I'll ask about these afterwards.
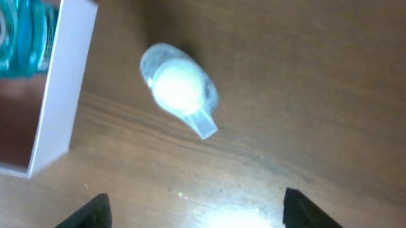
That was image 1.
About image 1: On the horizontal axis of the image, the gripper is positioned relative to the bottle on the right.
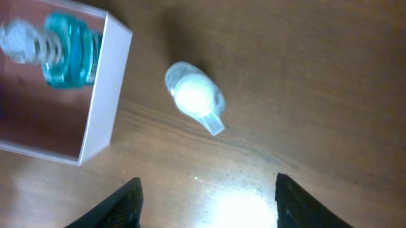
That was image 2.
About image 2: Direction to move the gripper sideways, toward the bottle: left.
